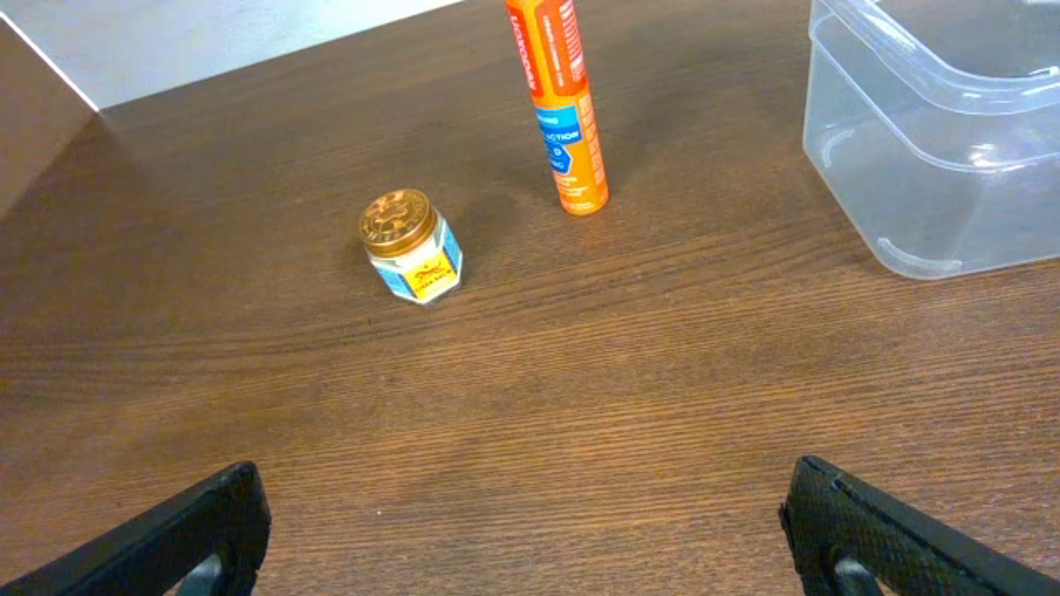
check: width of the container seen at 406,234 < 6cm?
1: No 2: Yes
Answer:
2
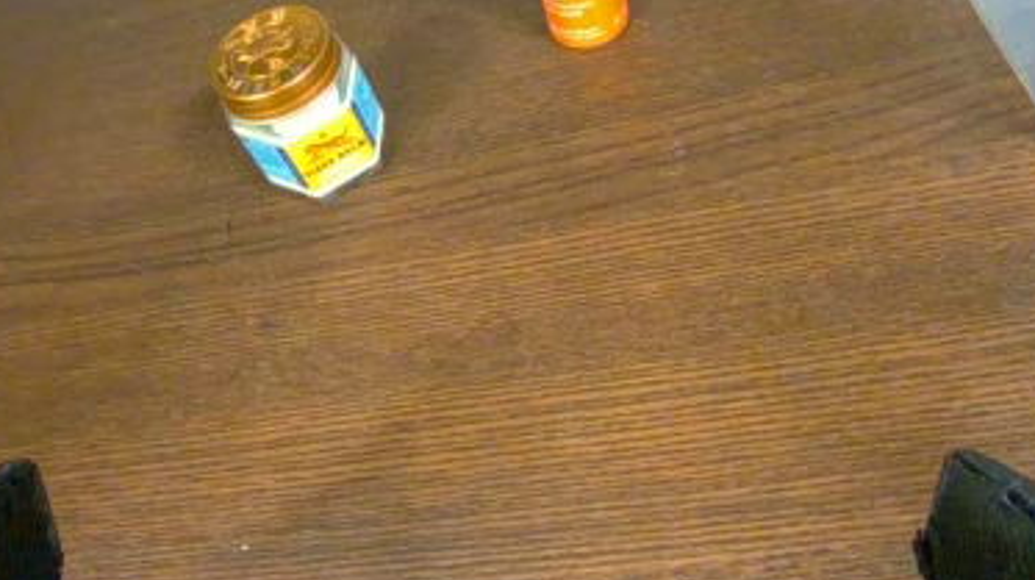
check: width of the small jar seen at 289,79 < 3cm?
1: Yes 2: No
Answer:
2
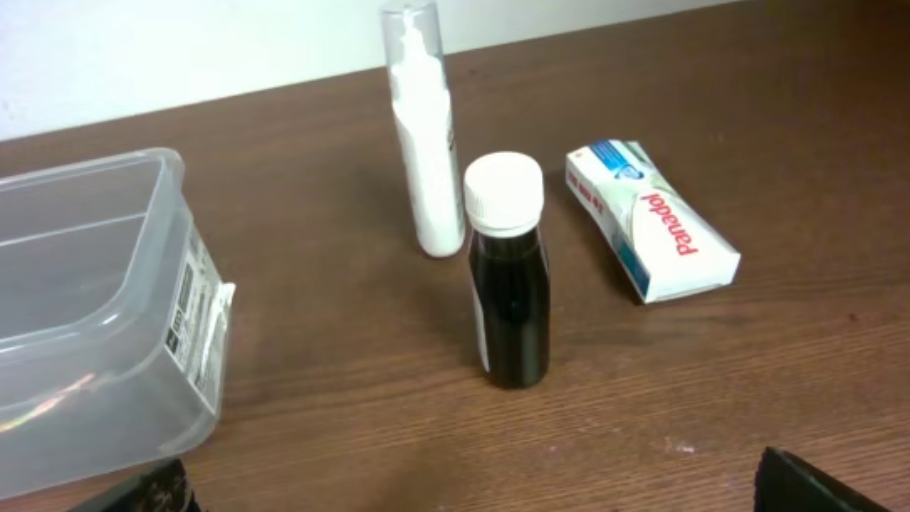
check: width of the dark bottle seen at 502,177 < 1.5cm?
1: Yes 2: No
Answer:
2
